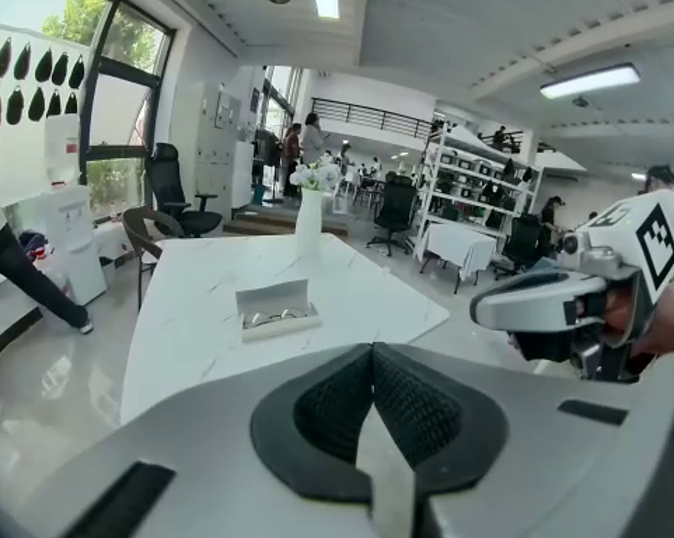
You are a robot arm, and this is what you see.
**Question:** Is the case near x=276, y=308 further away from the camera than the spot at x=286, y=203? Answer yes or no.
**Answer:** No.

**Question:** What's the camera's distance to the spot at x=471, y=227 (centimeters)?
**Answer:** Approx. 288.0 cm.

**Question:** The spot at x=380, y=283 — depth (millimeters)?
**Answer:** Approx. 646 mm.

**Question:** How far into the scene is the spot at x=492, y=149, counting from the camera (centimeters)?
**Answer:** Approx. 237.4 cm.

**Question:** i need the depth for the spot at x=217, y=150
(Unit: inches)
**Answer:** Approx. 91.6 in.

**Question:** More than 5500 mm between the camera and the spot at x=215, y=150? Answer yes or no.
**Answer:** No.

